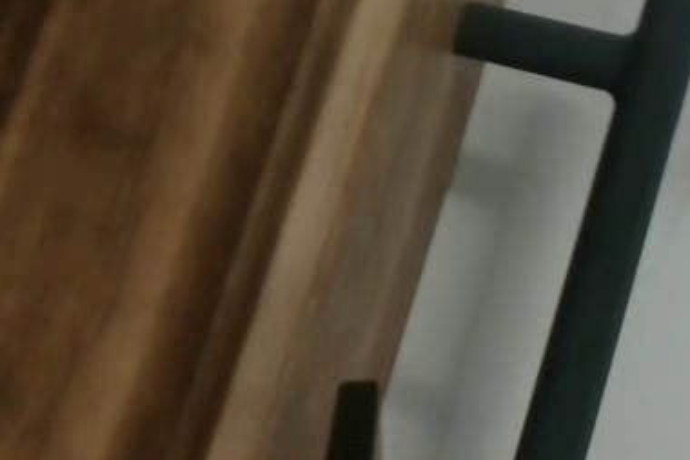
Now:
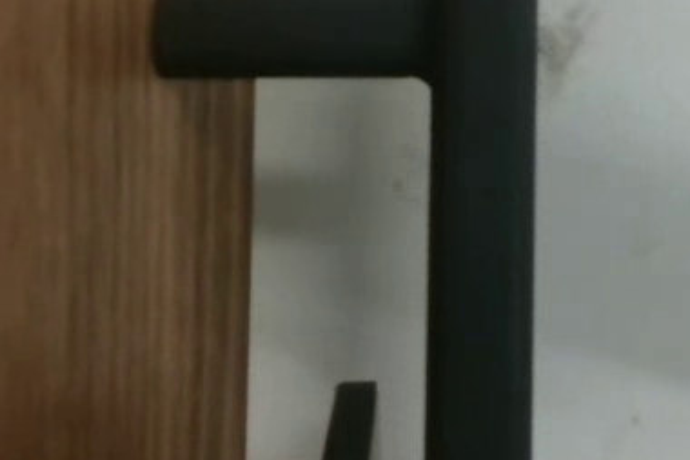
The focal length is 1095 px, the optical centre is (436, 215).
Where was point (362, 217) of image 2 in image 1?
[573, 212]
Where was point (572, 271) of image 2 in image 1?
out of view
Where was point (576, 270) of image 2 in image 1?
out of view
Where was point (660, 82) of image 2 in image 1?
out of view
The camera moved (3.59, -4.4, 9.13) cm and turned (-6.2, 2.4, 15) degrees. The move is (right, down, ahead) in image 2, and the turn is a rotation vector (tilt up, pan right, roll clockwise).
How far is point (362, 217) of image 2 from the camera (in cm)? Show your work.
Match in image 1: (573, 212)
Lens distortion: small
Corrected for the turn = (573, 212) rotated by (6.2, -2.4, -15) degrees = (507, 65)
Parallax in y = 65 − 217 = -152 px
Pixels from centre = 65 − 215 = -150 px
Depth = (focal length × move down − pixels from centre × move ahead) ÷ parallax = (1095 × (-4.4) − (-150) × 9.13) ÷ (-152) = (-4818 − (-1369.5)) ÷ (-152) = -3448.5 ÷ (-152) = 22.7 cm
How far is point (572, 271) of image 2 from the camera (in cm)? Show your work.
Match in image 1: out of view, so can't triangulate
Depth by eye ≈ 21.9 cm
